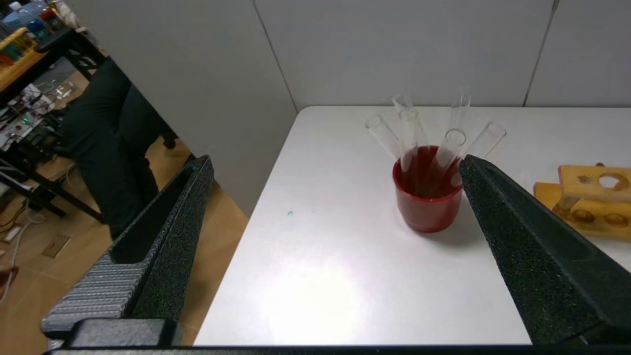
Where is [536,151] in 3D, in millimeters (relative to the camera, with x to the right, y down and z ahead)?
(321, -34, 451)

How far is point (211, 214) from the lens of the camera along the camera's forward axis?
5.414 ft

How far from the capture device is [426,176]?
1.347 ft

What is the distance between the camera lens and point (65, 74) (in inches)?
99.96

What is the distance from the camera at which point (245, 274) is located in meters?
0.457

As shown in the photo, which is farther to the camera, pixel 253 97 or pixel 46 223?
pixel 46 223

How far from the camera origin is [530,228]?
0.277 ft

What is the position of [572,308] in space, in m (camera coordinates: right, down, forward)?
(0.057, 0.029, 0.069)

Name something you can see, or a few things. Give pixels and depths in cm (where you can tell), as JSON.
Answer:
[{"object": "red cup", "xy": [427, 209], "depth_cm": 36.2}, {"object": "glass tubes", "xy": [445, 150]}]

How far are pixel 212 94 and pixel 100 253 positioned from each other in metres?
1.413

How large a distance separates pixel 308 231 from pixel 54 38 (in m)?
1.581

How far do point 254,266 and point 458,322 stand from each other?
273 millimetres

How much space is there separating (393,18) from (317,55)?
0.145 meters

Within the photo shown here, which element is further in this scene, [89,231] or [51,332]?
[89,231]

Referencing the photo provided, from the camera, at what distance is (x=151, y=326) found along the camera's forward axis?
2.46 inches

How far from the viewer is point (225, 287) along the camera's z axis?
45.4 centimetres

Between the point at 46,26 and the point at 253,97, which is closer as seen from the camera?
the point at 253,97

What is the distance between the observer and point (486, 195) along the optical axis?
0.107 meters
